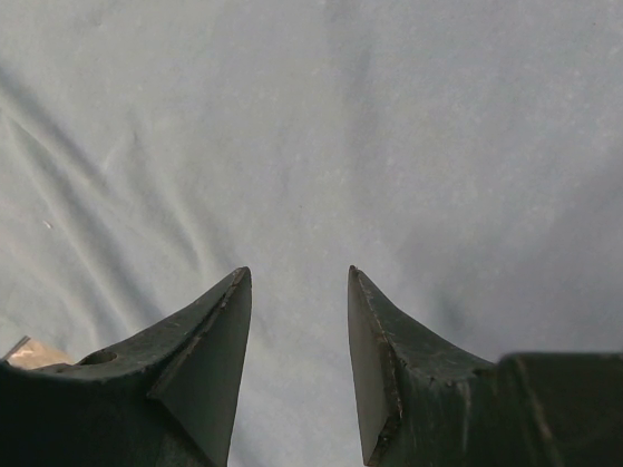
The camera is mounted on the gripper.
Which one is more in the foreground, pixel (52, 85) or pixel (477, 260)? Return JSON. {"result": "pixel (477, 260)"}
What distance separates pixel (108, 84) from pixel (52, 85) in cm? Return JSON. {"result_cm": 4.3}
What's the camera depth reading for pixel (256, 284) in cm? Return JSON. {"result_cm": 25.4}
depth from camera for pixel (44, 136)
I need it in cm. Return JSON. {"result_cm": 28.1}
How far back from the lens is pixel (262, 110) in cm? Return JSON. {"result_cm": 23.3}
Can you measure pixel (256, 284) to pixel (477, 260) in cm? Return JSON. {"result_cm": 12.1}
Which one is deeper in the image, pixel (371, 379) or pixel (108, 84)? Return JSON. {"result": "pixel (108, 84)"}
